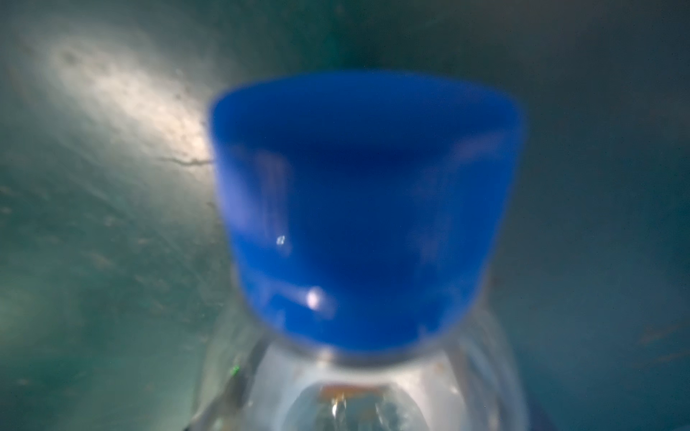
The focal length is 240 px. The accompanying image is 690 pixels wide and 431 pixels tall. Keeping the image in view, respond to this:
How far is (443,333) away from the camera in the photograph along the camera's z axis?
93mm

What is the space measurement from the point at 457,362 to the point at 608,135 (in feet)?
0.244

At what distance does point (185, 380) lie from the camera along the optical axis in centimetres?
10.6

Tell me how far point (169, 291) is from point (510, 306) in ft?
0.445

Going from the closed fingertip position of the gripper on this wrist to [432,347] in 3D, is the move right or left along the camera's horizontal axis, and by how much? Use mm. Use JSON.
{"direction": "right", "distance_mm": 33}

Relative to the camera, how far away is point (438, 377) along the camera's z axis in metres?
0.086

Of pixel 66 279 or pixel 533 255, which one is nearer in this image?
pixel 66 279

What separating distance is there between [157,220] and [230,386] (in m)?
0.047

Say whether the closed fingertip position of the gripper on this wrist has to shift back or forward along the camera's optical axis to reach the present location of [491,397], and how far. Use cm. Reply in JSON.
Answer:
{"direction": "back", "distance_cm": 3.4}

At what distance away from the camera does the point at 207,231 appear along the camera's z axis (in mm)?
68

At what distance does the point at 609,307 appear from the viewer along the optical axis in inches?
4.76

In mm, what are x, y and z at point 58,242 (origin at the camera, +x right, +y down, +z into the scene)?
(-77, 11, 64)

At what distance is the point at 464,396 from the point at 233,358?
81 millimetres

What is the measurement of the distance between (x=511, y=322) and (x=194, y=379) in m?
0.147

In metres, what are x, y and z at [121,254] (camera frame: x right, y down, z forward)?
(-0.064, 0.014, 0.069)

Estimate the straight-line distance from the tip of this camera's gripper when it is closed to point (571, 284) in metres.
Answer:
0.102

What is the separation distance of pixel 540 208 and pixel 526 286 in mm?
40

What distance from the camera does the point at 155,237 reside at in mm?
67

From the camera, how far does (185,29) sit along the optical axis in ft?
0.147

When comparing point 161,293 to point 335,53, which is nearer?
point 335,53

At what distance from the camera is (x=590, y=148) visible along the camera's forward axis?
7.0 cm

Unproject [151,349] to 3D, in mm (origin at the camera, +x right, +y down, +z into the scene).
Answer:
(-74, 54, 92)

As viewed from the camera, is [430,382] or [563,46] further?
[430,382]

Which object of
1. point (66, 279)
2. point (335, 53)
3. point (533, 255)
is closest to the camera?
point (335, 53)

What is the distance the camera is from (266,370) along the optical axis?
86 mm

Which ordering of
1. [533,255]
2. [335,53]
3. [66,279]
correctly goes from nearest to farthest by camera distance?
[335,53] → [66,279] → [533,255]

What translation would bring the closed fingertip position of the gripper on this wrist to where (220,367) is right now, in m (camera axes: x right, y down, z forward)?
(-0.050, 0.014, 0.005)
